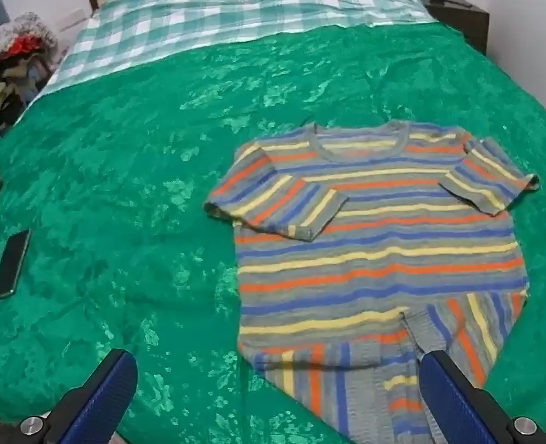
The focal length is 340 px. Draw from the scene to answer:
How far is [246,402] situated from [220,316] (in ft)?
0.35

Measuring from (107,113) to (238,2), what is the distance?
0.89 meters

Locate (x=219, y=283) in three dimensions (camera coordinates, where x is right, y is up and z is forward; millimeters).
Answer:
(-65, -73, 402)

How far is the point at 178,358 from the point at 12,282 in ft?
1.23

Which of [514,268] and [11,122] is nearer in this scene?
[514,268]

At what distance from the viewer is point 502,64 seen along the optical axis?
1.51 metres

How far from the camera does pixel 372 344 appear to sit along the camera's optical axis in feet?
1.02

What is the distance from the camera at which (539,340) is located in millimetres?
275

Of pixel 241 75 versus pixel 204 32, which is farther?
pixel 204 32

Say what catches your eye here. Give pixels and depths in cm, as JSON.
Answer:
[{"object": "dark phone", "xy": [11, 265], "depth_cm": 49.0}, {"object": "green bedspread", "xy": [126, 177], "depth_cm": 59.5}, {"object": "checked sheet", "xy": [226, 17], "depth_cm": 128.0}]

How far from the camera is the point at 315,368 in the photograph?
0.31 metres

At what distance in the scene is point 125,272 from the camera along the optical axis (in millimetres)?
435

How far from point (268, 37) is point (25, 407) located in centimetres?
121.3

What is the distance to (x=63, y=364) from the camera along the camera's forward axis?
340mm

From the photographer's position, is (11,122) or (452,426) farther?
(11,122)

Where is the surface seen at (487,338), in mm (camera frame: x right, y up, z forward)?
(227, -117, 291)

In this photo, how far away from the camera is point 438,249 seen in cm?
38.3

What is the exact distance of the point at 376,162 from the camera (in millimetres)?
504
